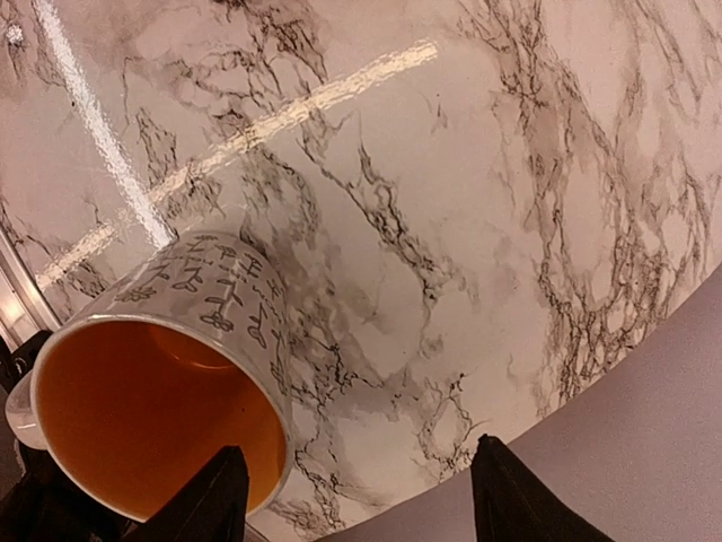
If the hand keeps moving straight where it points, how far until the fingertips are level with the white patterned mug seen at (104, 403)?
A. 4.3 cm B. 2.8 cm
B
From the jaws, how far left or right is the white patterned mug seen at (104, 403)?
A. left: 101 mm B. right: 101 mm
A
